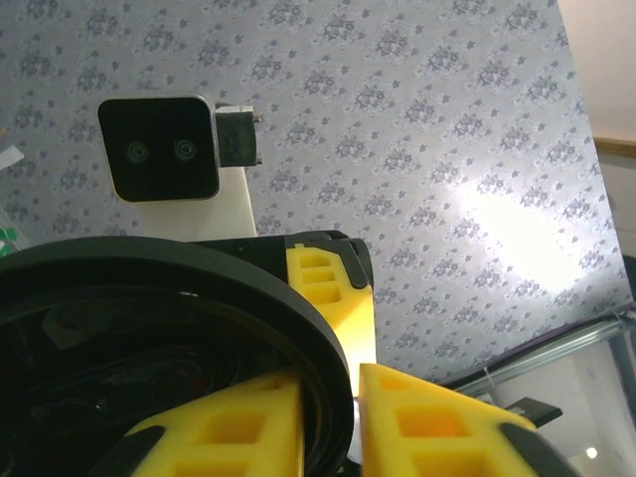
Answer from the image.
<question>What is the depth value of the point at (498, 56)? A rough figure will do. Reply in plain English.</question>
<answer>The point at (498, 56) sits 625 mm from the camera.</answer>
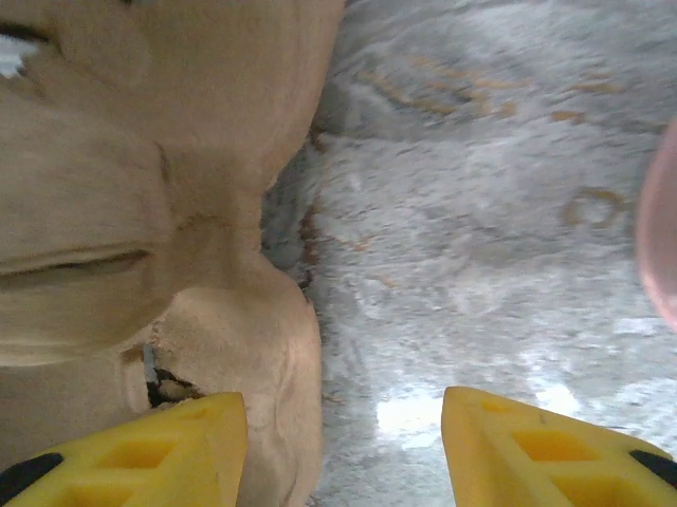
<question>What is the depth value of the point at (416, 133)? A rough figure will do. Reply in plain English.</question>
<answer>The point at (416, 133) sits 107 mm from the camera.</answer>
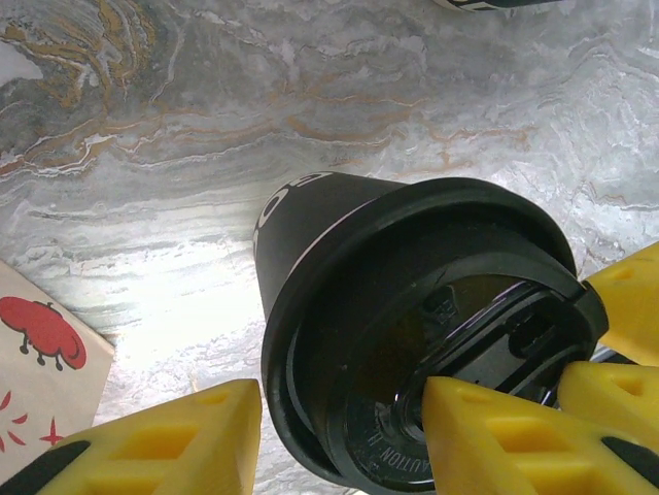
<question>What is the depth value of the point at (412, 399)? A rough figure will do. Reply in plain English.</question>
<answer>The point at (412, 399) sits 90 mm from the camera.</answer>
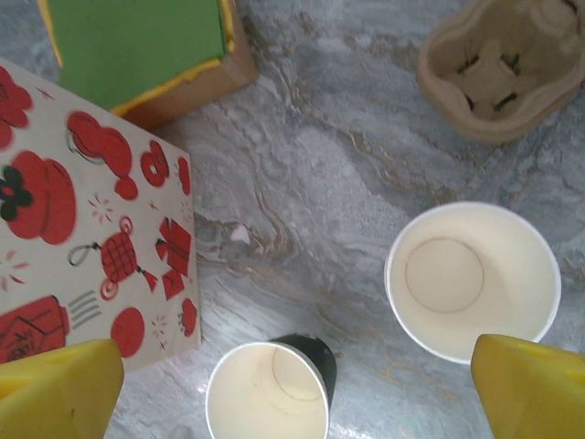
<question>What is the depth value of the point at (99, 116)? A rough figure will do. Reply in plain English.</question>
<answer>The point at (99, 116) sits 274 mm from the camera.</answer>
